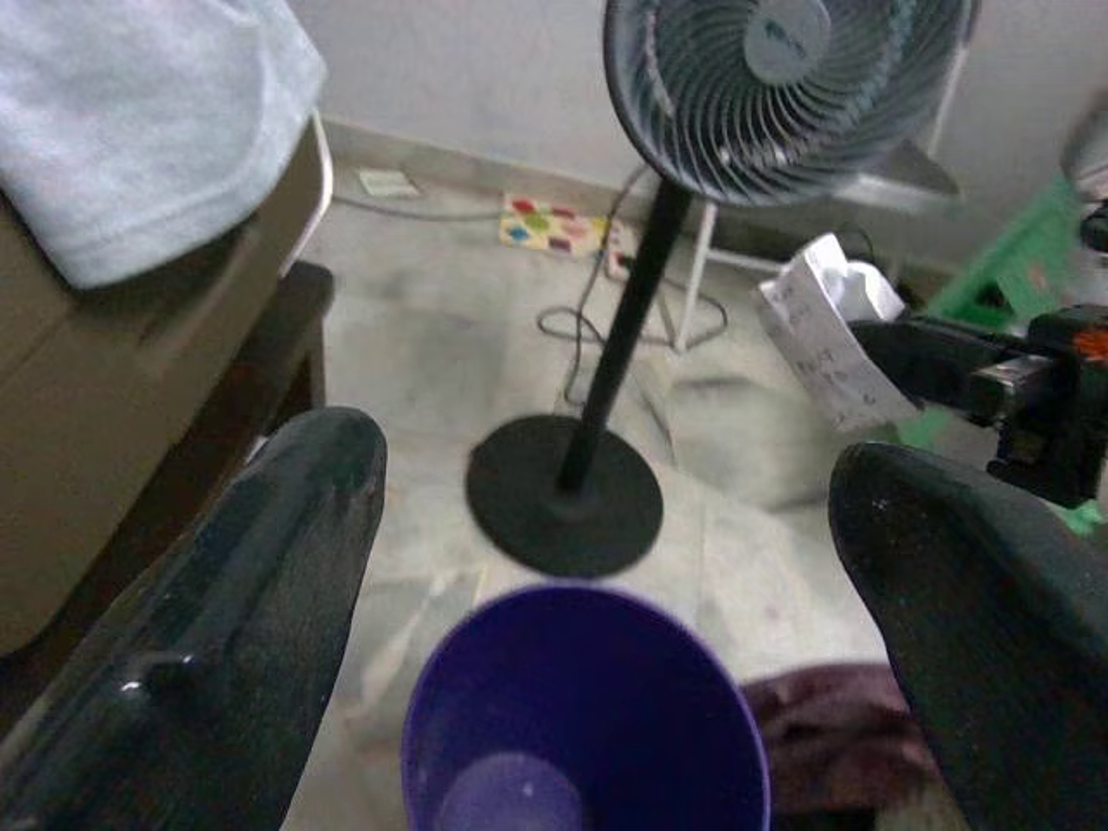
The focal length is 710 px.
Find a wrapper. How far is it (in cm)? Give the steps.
Location: (826, 331)
Endpoints: (793, 260), (905, 418)
Apparent size = sqrt((905 - 793)^2 + (418 - 260)^2) = 194 px
Actual size: about 8.4 cm
Distance = focal length * actual size / apparent size = 710 * 8.4 / 194 = 30.7 cm
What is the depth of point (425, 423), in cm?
106.1
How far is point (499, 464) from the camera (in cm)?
102.5
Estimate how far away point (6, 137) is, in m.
0.22
